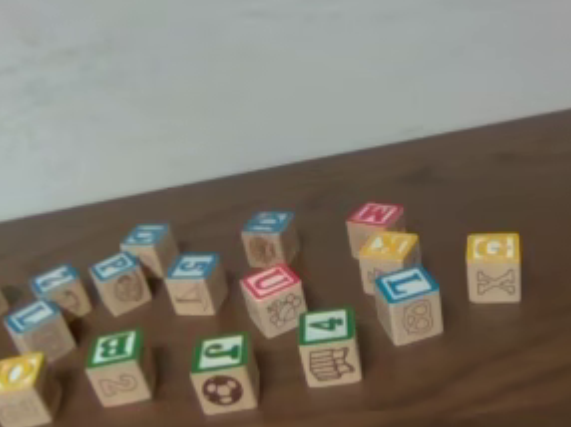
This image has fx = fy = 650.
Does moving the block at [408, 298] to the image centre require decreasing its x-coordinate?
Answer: yes
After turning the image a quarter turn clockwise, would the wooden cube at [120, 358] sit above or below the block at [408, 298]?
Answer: above
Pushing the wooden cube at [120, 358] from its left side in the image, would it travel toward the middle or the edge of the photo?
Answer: the middle
